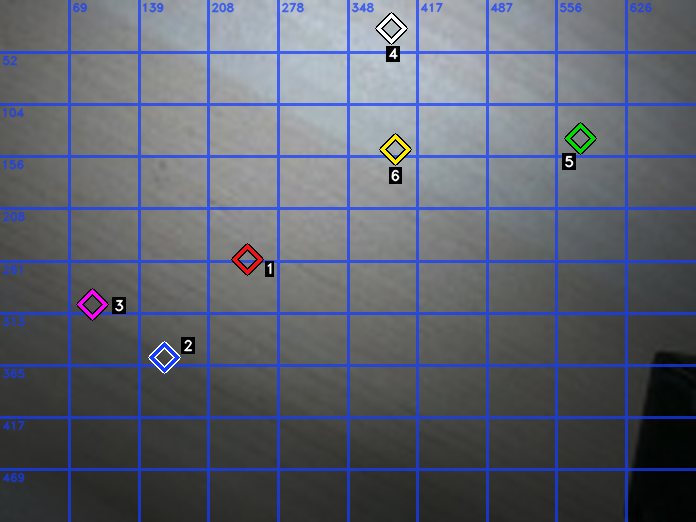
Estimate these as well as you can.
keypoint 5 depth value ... 14.0cm
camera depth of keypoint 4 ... 13.5cm
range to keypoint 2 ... 12.6cm
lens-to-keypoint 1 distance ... 12.9cm
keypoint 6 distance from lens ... 13.4cm
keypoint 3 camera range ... 12.4cm
